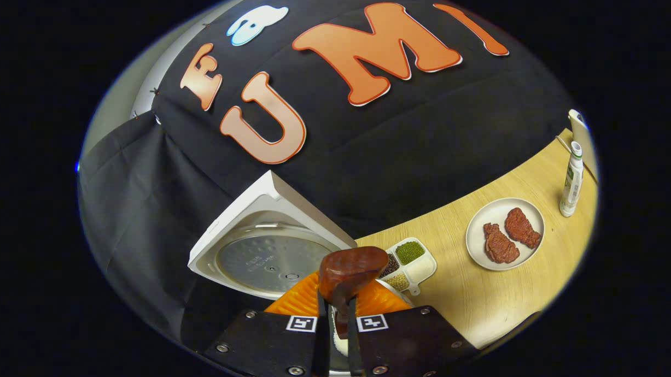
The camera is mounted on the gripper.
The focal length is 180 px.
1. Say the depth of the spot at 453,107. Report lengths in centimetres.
Looks like 33.7 centimetres.
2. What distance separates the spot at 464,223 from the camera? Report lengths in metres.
That's 0.362 metres.
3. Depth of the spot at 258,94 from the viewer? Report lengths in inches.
15.0 inches.
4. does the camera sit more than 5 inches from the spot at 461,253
Yes.
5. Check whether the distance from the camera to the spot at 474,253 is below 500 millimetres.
Yes.
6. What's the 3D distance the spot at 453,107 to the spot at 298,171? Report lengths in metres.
That's roughly 0.492 metres.
